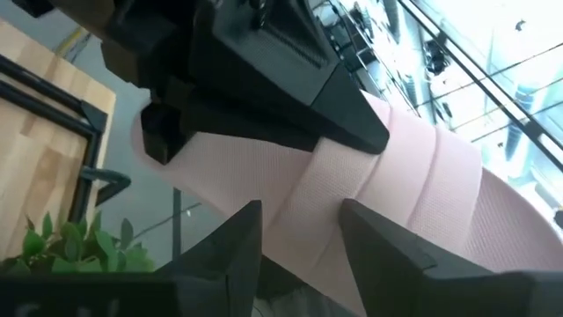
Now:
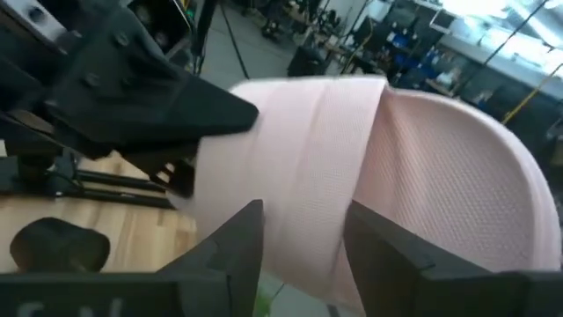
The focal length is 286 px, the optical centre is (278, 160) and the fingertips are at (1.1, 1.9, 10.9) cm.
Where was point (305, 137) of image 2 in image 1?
[424, 181]
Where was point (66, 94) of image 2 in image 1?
out of view
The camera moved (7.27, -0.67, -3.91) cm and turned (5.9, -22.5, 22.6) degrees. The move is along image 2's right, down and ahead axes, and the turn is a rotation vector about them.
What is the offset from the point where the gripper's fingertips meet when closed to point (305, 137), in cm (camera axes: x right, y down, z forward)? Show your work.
In image 1: (424, 181)
Lens distortion: small
With the camera's turn undone = (424, 181) rotated by (-5.9, 22.5, -22.6) degrees = (613, 116)
Disparity in x = 613 − 305 = 308 px
Pixels from centre = 613 − 278 = 335 px
Depth = (focal length × move right − pixels from centre × move ahead) / disparity = (286 × 7.27 − 335 × (-3.91)) / 308 = (2079.22 − (-1309.85)) / 308 = 3389.07 / 308 = 11.0 cm
Right of the camera = (x − centre x) × depth / focal length = (305 − 278) × 11.0 / 286 = 1.0 cm
Down from the camera = (y − centre y) × depth / focal length = (137 − 160) × 11.0 / 286 = -0.9 cm
Offset = (right, down, depth) − fingertips = (1.0, -0.9, 11.0) − (1.1, 1.9, 10.9) = (-0.1, -2.8, 0.1) cm
Between the fingers? no
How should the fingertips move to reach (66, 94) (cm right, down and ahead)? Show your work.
In image 1: out of view, so can't triangulate
Estimated depth ≈ 11.2 cm
Right of the camera = (x − centre x) × depth / focal length = (66 − 278) × 11.2 / 286 = -8.3 cm
Down from the camera = (y − centre y) × depth / focal length = (94 − 160) × 11.2 / 286 = -2.6 cm
Offset = (right, down, depth) − fingertips = (-8.3, -2.6, 11.2) − (1.1, 1.9, 10.9) = (-9.4, -4.5, 0.3) cm
Between the fingers? no
